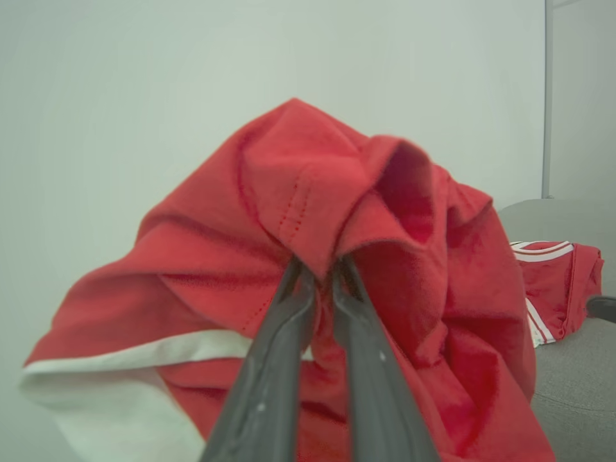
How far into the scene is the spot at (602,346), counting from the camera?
~15.4 inches
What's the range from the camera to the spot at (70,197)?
~17.5 inches
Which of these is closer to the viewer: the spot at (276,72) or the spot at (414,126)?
The spot at (276,72)
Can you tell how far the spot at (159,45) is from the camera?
~18.7 inches
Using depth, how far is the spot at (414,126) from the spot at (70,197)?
~31.1 inches
